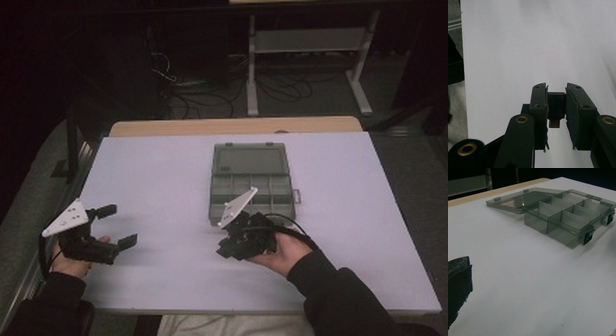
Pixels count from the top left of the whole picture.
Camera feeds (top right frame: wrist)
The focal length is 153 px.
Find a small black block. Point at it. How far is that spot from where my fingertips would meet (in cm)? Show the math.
Where the fingertips would meet: at (552, 92), depth ≈ 11.2 cm
Small black block: at (556, 105), depth ≈ 9.1 cm
Ahead = object depth - fingertip depth = 9.1 - 11.2 = -2.1 cm
Right of the fingertips ≈ 0.0 cm
Down from the fingertips ≈ 0.6 cm
Distance = √(ahead² + right² + down²) = √((-2.1)² + 0.0² + 0.6²) = 2.2 cm
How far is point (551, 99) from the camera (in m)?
0.091
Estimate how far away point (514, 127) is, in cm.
6.1
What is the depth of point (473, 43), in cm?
20.7
